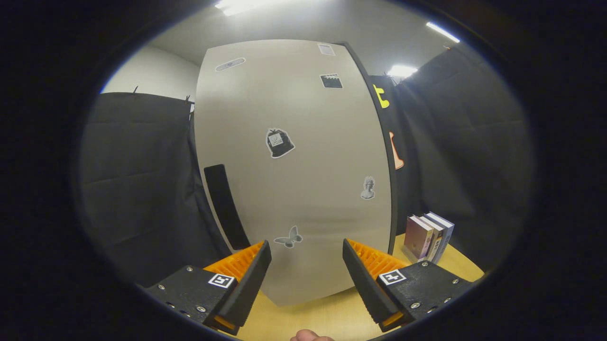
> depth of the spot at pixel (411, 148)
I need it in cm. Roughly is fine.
About 93 cm.
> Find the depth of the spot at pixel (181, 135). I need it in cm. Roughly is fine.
About 85 cm.
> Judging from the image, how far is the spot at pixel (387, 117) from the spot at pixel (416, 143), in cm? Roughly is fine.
About 31 cm.
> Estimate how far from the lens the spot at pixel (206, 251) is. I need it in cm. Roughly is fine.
About 77 cm.
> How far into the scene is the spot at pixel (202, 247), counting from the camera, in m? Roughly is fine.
About 0.75 m.
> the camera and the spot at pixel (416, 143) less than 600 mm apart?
Nope.
